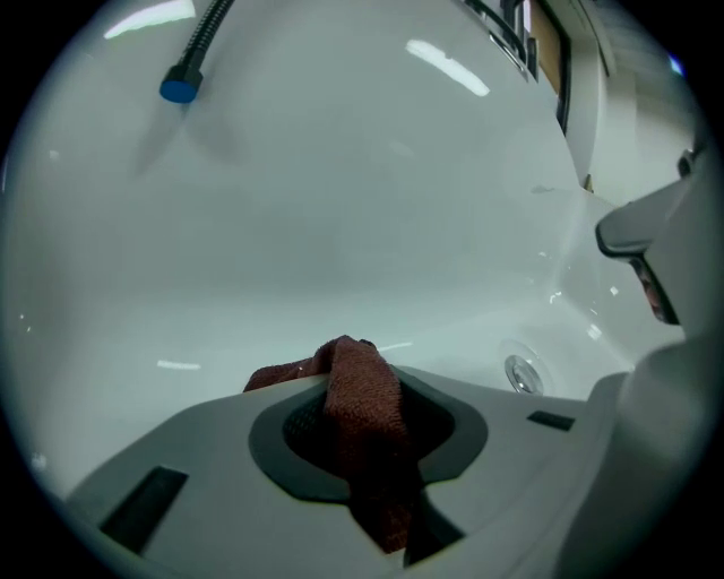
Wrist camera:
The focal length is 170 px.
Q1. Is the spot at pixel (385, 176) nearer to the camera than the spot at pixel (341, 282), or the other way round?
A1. spot at pixel (385, 176)

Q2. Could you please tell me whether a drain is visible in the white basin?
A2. Yes, it is.

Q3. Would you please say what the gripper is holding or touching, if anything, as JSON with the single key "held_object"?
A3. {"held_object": "reddish-brown cloth"}

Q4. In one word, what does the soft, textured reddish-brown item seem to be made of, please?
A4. Fabric

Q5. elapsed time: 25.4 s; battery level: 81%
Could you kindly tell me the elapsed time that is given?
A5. The elapsed time is 25.4 s.

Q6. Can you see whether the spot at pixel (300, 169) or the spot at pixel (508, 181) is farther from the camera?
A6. spot at pixel (508, 181)

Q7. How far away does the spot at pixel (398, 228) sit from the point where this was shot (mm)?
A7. 169

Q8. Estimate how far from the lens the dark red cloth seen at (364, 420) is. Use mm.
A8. 65

